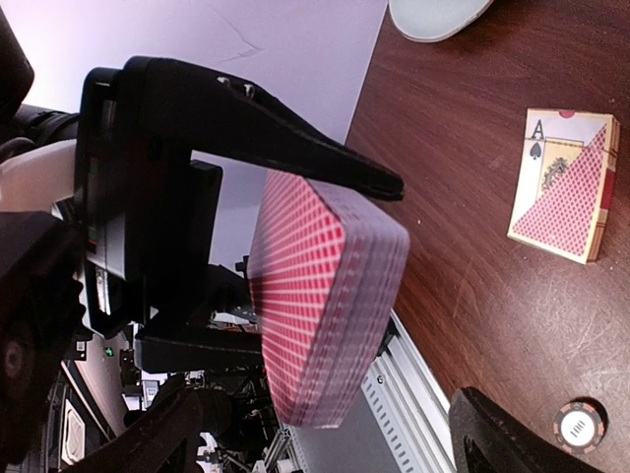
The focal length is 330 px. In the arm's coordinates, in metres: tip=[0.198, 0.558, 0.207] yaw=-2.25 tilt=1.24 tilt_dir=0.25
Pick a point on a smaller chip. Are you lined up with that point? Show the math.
Smaller chip: at (578, 423)
Where the gripper would land, going straight down: (586, 334)
Error right in the picture ~ -0.001 m
Error up in the picture ~ -0.061 m
Picture right, in the arm's axes = (cos(yaw), sin(yaw)) = (cos(-2.25), sin(-2.25)) = (-0.628, -0.778)
Picture up, in the arm's axes = (-sin(yaw), cos(yaw)) = (0.778, -0.628)
Move = error right * picture right + error up * picture up = -0.001 * (-0.628, -0.778) + (-0.061) * (0.778, -0.628) = (-0.047, 0.039) m
New position = tip + move = (0.198, 0.558) + (-0.047, 0.039) = (0.151, 0.597) m
Length of the move = sqrt((-0.047)**2 + 0.039**2) = 0.061 m
Lined up (within 0.02 m)? 0.061 >= 0.02, so no
